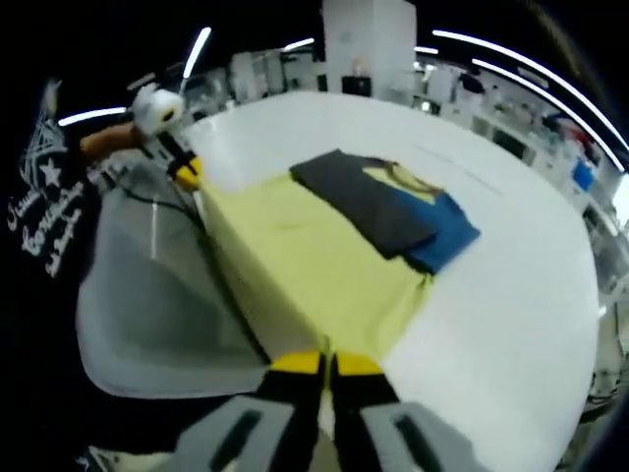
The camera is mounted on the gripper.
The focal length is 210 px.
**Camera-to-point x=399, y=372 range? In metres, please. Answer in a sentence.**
The depth of point x=399, y=372 is 0.166 meters.

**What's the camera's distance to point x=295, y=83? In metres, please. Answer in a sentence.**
The estimated depth of point x=295, y=83 from the camera is 4.151 meters.

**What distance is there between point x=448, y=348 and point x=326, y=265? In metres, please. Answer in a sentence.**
Measured point to point, point x=448, y=348 and point x=326, y=265 are 0.172 meters apart.

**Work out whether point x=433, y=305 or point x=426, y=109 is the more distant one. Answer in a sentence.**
Of point x=433, y=305 and point x=426, y=109, the more distant from the viewpoint is point x=426, y=109.

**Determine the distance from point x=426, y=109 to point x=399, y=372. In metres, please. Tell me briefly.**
Straight-line distance, point x=426, y=109 to point x=399, y=372: 3.755 meters.

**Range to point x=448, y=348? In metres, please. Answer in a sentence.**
The depth of point x=448, y=348 is 0.174 meters.

